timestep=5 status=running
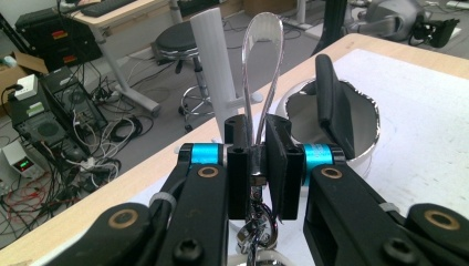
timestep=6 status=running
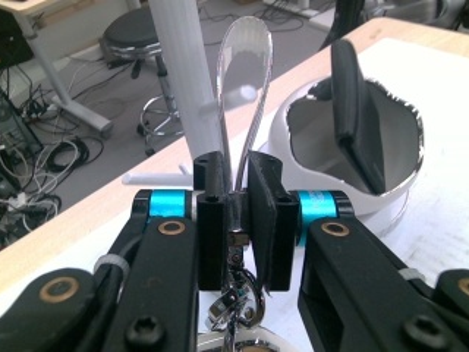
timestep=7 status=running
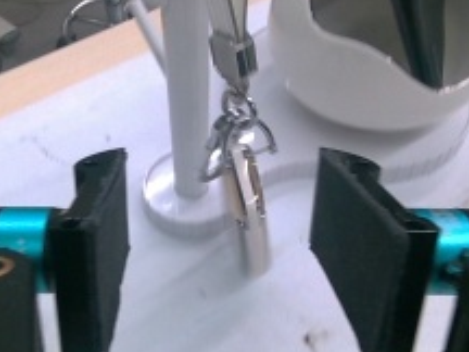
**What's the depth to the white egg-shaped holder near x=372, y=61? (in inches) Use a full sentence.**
The image puts the white egg-shaped holder near x=372, y=61 at a depth of 9.5 inches.

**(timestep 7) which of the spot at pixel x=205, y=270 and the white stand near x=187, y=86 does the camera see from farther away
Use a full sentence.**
Of the pair the spot at pixel x=205, y=270 and the white stand near x=187, y=86, the one farther out is the spot at pixel x=205, y=270.

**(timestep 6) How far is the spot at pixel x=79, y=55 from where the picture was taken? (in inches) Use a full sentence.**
The z-distance from the camera to the spot at pixel x=79, y=55 is 83.7 inches.

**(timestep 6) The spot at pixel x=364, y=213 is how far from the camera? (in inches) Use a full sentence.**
The camera sees the spot at pixel x=364, y=213 at a depth of 11.4 inches.

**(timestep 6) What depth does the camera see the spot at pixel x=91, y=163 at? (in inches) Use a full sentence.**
From the look of it, the spot at pixel x=91, y=163 is 54.3 inches from the camera.

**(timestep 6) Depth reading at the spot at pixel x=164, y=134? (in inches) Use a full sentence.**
The camera sees the spot at pixel x=164, y=134 at a depth of 53.6 inches.

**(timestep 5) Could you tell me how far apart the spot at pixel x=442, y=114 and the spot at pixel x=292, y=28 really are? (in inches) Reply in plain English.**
Straight-line distance, the spot at pixel x=442, y=114 to the spot at pixel x=292, y=28: 80.7 inches.

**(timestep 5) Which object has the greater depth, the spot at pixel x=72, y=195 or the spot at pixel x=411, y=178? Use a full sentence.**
Depth comparison of the spot at pixel x=72, y=195 and the spot at pixel x=411, y=178: the farther is the spot at pixel x=72, y=195.

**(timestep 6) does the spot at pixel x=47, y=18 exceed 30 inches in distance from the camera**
yes

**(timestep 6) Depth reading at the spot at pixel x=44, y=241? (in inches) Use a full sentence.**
The scene depth at the spot at pixel x=44, y=241 is 14.2 inches.

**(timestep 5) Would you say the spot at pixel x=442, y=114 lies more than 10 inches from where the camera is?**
yes

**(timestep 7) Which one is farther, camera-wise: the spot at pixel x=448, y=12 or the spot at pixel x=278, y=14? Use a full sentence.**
When the spot at pixel x=448, y=12 and the spot at pixel x=278, y=14 are compared by camera distance, the farther is the spot at pixel x=448, y=12.

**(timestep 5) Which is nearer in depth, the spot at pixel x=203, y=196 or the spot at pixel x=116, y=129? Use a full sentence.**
Of the spot at pixel x=203, y=196 and the spot at pixel x=116, y=129, the shallower in depth is the spot at pixel x=203, y=196.

